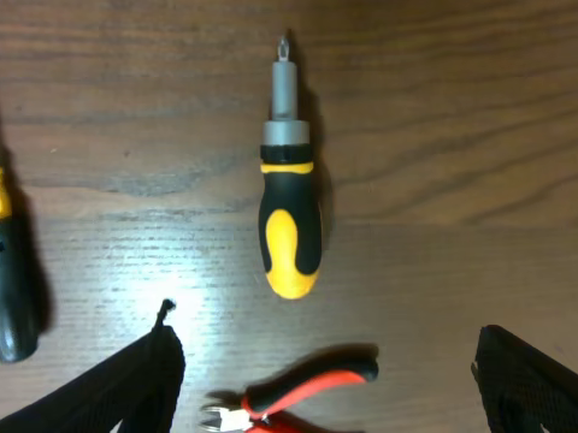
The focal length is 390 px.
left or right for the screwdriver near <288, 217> Left.
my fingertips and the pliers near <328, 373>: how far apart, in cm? 14 centimetres.
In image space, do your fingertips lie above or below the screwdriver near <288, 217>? Below.
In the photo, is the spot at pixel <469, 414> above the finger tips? No.
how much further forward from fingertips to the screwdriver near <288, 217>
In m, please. 0.09 metres.
